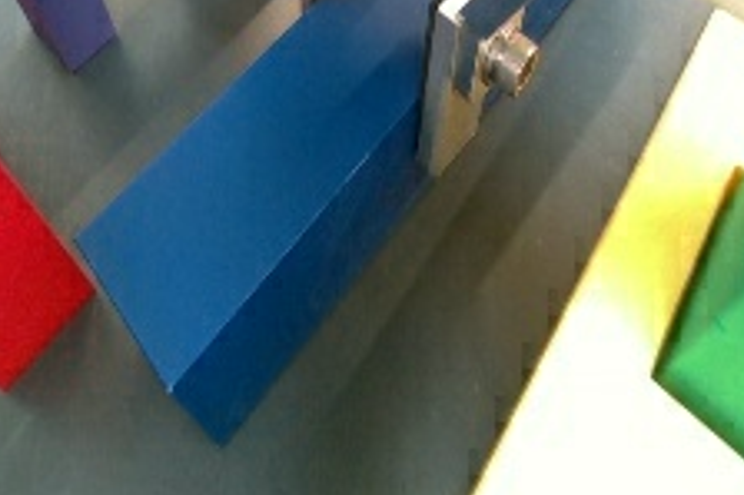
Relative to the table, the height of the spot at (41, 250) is 0.021 m.
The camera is 0.131 m above the table.
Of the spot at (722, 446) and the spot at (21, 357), the spot at (722, 446) is higher.
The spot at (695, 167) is 0.053 m above the table.
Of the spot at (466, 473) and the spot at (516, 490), the spot at (466, 473) is lower.
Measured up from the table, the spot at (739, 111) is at 0.053 m.
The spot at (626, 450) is 0.054 m above the table.
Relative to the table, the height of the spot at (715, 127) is 0.053 m.
